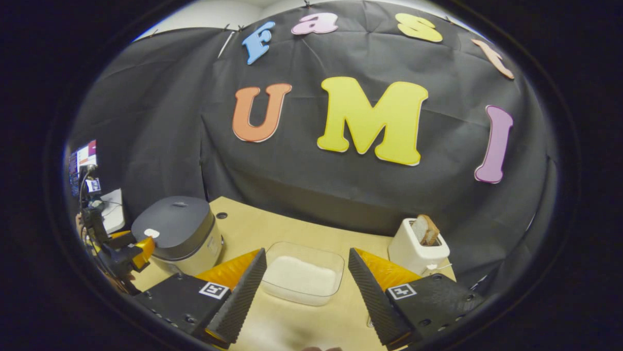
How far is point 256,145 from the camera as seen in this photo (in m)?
0.71

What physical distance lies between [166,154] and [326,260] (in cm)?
103.5

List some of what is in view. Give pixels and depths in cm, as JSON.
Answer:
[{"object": "cooker", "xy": [178, 236], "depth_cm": 25.8}, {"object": "toaster", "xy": [417, 247], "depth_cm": 32.4}, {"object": "tub", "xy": [303, 279], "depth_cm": 36.1}]

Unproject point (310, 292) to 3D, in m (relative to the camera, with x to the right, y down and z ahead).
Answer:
(0.002, 0.321, 0.318)

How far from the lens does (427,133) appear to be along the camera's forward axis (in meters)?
0.40

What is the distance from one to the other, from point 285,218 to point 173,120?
0.89 meters

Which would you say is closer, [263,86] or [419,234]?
[419,234]

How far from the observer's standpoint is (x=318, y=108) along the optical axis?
1.832 ft

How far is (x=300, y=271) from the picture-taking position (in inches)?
15.12

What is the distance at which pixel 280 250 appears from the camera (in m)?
0.42

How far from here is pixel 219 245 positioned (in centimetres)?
39.3

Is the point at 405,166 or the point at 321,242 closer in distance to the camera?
the point at 405,166

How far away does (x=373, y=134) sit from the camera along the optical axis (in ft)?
1.60

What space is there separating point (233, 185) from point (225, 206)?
0.511ft

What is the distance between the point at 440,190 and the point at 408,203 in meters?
0.12

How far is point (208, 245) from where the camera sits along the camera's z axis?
328mm

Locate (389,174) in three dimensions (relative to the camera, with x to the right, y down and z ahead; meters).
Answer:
(0.243, -0.008, 0.491)

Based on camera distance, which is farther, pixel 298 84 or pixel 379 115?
pixel 298 84
